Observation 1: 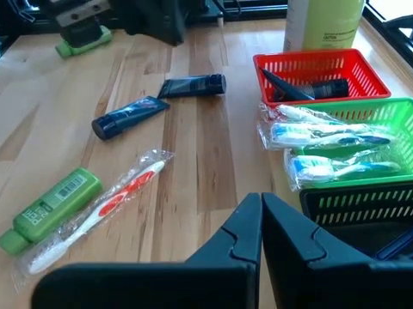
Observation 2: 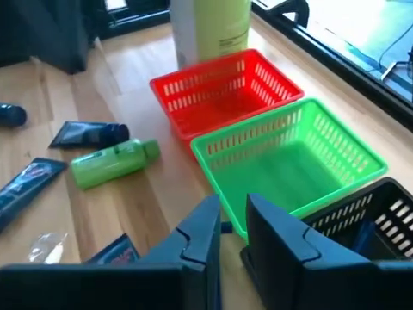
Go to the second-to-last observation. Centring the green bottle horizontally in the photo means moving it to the right.
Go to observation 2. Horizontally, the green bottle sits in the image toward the left.
